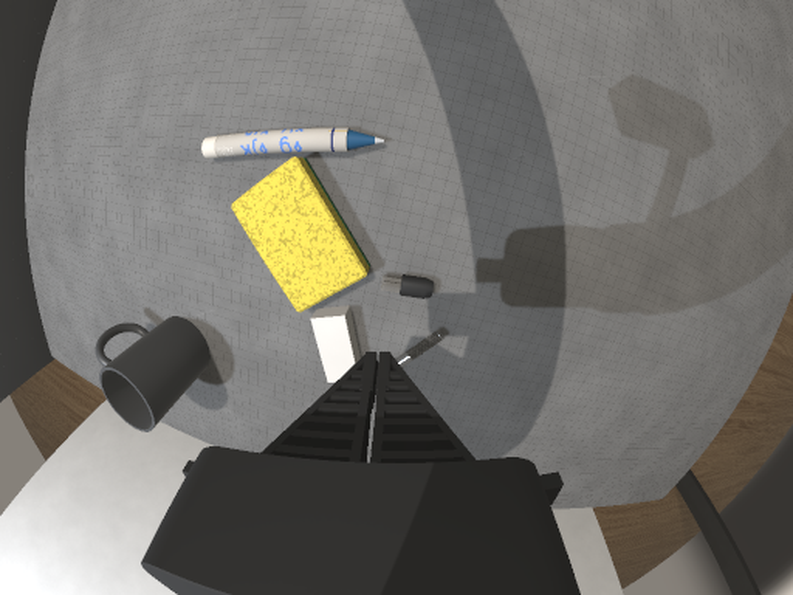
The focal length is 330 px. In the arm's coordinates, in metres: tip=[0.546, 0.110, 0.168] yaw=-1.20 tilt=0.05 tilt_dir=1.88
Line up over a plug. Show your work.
Plug: pixel (408, 285)
Spot straight below the gripper: (393, 286)
Gap right in the picture ≈ 0.011 m
Gap up in the picture ≈ 0.002 m
Picture right, in the arm's axes = (cos(yaw), sin(yaw)) = (cos(-1.20), sin(-1.20)) = (0.362, -0.932)
Picture up, in the arm's axes = (-sin(yaw), cos(yaw)) = (0.932, 0.362)
Move = gap right × picture right + gap up × picture up = 0.011 × (0.362, -0.932) + 0.002 × (0.932, 0.362) = (0.006, -0.010) m
New position = tip + move = (0.546, 0.110) + (0.006, -0.010) = (0.552, 0.100) m
Length of the move = √(0.006² + (-0.010)²) = 0.012 m
Lined up before the move (within 0.02 m)? 0.012 < 0.02, so yes
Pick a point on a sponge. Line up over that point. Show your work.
Sponge: pixel (301, 234)
Spot straight below the gripper: (393, 286)
Gap right in the picture ≈ -0.067 m
Gap up in the picture ≈ 0.044 m
Picture right, in the arm's axes = (cos(yaw), sin(yaw)) = (cos(-1.20), sin(-1.20)) = (0.362, -0.932)
Picture up, in the arm's axes = (-sin(yaw), cos(yaw)) = (0.932, 0.362)
Move = gap right × picture right + gap up × picture up = -0.067 × (0.362, -0.932) + 0.044 × (0.932, 0.362) = (0.017, 0.078) m
New position = tip + move = (0.546, 0.110) + (0.017, 0.078) = (0.563, 0.188) m
Length of the move = √(0.017² + 0.078²) = 0.080 m
Lined up before the move (within 0.02 m)? 0.080 ≥ 0.02, so no
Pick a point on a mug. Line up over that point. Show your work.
Mug: pixel (152, 369)
Spot straight below the gripper: (393, 286)
Gap right in the picture ≈ -0.205 m
Gap up in the picture ≈ -0.052 m
Picture right, in the arm's axes = (cos(yaw), sin(yaw)) = (cos(-1.20), sin(-1.20)) = (0.362, -0.932)
Picture up, in the arm's axes = (-sin(yaw), cos(yaw)) = (0.932, 0.362)
Move = gap right × picture right + gap up × picture up = -0.205 × (0.362, -0.932) + (-0.052) × (0.932, 0.362) = (-0.123, 0.172) m
New position = tip + move = (0.546, 0.110) + (-0.123, 0.172) = (0.423, 0.282) m
Length of the move = √((-0.123)² + 0.172²) = 0.211 m
Lined up before the move (within 0.02 m)? 0.211 ≥ 0.02, so no
